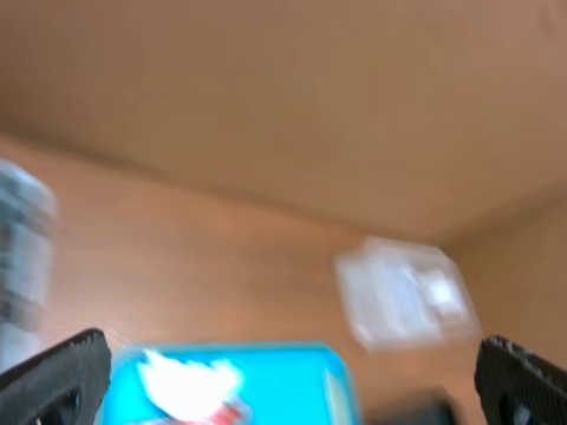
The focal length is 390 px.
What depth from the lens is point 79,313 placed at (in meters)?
0.461

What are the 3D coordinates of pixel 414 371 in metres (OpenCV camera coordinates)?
(0.296, 0.359, 0.854)

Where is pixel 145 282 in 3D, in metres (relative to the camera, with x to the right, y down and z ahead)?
(-0.188, 0.096, 0.530)

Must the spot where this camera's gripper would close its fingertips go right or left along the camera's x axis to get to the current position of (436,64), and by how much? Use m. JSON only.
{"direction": "right", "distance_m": 0.209}

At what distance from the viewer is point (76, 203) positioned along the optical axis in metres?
0.510

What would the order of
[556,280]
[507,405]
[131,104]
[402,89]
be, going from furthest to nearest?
[556,280], [402,89], [131,104], [507,405]

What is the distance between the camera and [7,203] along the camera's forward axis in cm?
45.6

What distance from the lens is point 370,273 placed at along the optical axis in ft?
2.924

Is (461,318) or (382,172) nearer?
(382,172)

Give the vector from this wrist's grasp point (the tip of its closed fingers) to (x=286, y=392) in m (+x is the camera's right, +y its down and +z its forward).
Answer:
(0.003, 0.252, 0.511)

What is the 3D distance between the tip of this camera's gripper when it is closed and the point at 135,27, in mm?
422

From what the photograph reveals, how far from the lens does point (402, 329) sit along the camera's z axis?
2.911 feet

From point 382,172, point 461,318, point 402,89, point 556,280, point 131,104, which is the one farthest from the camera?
point 461,318

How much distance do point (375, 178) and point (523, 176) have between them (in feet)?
1.336

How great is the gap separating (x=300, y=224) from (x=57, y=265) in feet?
1.485

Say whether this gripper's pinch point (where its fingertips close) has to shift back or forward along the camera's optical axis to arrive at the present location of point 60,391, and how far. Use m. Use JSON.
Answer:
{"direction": "back", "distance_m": 0.018}

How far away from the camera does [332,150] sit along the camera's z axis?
69.3 centimetres

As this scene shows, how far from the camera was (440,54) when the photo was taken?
0.505 meters

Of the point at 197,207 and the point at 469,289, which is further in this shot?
the point at 469,289

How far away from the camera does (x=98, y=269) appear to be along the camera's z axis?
1.626 ft

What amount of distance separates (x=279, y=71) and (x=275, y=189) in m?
0.319

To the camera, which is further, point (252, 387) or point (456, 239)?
point (456, 239)

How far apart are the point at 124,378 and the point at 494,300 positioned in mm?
979

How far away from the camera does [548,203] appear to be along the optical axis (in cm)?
99.0

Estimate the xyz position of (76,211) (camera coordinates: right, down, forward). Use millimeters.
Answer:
(-270, -1, 506)

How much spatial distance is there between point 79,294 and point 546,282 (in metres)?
1.056

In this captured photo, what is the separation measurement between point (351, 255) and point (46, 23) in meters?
0.685
